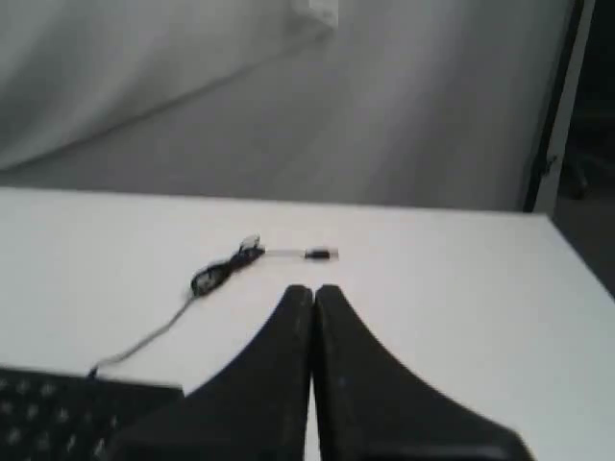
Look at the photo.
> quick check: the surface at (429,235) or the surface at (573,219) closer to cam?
the surface at (429,235)
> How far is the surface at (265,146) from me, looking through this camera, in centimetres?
106.7 centimeters
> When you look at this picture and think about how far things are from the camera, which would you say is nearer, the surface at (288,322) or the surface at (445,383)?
the surface at (288,322)
